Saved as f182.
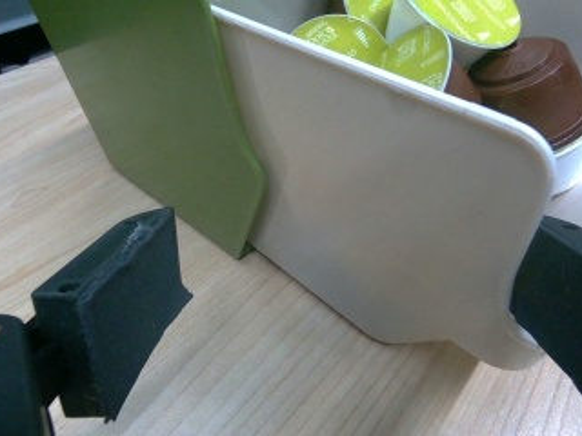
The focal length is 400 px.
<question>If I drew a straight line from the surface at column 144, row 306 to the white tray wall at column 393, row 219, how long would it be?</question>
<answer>Roughly 5.9 cm</answer>
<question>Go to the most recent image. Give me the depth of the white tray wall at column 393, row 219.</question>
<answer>Roughly 9.5 cm</answer>
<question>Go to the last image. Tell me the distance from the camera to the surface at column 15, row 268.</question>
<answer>Roughly 20.1 cm</answer>
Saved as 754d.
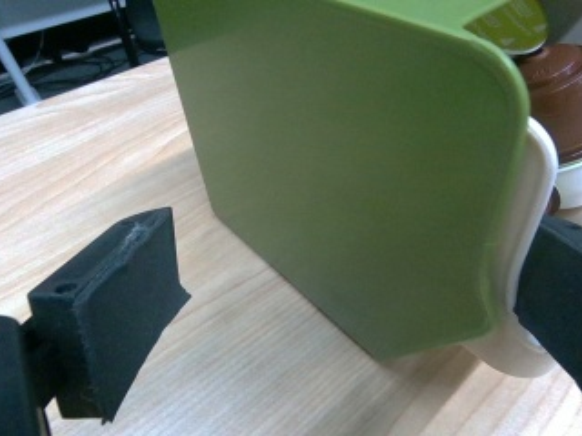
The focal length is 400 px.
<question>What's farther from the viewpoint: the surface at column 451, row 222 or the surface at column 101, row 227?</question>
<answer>The surface at column 101, row 227</answer>
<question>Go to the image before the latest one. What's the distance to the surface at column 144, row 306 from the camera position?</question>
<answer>Roughly 8.2 cm</answer>
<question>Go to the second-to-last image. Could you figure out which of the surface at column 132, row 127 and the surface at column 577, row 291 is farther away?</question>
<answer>The surface at column 132, row 127</answer>
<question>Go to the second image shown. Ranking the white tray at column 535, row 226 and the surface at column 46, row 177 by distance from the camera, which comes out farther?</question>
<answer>The surface at column 46, row 177</answer>
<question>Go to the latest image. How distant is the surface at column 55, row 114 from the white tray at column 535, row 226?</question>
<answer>Roughly 33.5 cm</answer>
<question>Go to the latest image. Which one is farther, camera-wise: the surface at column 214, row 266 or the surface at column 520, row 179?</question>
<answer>The surface at column 214, row 266</answer>
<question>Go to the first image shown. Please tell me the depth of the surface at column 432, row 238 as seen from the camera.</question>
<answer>Roughly 9.0 cm</answer>
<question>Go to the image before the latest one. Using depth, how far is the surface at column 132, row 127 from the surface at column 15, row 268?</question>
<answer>Roughly 9.4 cm</answer>
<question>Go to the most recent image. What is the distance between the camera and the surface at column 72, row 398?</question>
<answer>Roughly 6.8 cm</answer>
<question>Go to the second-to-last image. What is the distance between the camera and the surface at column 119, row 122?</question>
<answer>Roughly 19.4 cm</answer>
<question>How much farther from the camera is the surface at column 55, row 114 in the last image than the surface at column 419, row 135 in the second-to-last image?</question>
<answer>23.1 cm</answer>
